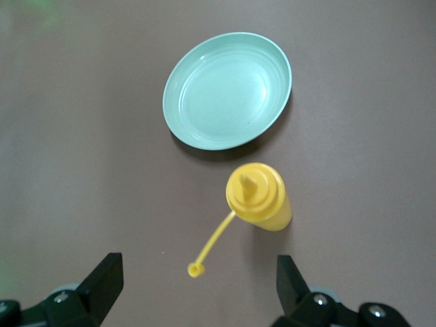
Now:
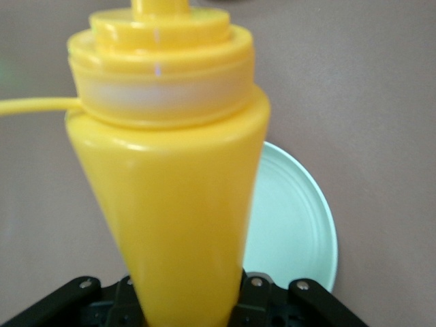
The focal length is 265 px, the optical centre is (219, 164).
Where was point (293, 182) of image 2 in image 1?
[273, 64]
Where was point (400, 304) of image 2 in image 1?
[320, 131]
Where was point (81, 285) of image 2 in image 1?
on the gripper
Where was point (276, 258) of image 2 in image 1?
[252, 106]
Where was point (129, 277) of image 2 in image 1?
on the gripper
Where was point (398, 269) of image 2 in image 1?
[323, 113]
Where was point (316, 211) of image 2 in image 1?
[283, 77]
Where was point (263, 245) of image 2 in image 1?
[245, 100]
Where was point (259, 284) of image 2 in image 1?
on the gripper
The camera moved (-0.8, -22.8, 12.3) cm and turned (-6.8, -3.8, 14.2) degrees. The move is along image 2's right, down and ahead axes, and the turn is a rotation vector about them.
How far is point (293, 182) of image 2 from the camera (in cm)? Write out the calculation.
In image 1: (273, 64)
Lens distortion: small
With the camera's turn undone = (273, 64) rotated by (6.8, 3.8, -14.2) degrees = (263, 11)
Shift in y = 11 - 182 = -171 px
Pixels from centre = 11 - 164 = -153 px
Depth = (focal length × move down - pixels from centre × move ahead) / shift = (265 × (-22.8) - (-153) × 12.3) / (-171) = (-6042 - (-1881.9)) / (-171) = -4160.1 / (-171) = 24.3 cm
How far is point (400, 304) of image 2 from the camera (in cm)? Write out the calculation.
In image 1: (320, 131)
Lens distortion: small
With the camera's turn undone = (320, 131) rotated by (6.8, 3.8, -14.2) degrees = (328, 70)
Shift in y = 70 - 304 = -234 px
Pixels from centre = 70 - 164 = -94 px
Depth = (focal length × move down - pixels from centre × move ahead) / shift = (265 × (-22.8) - (-94) × 12.3) / (-234) = (-6042 - (-1156.2)) / (-234) = -4885.8 / (-234) = 20.9 cm
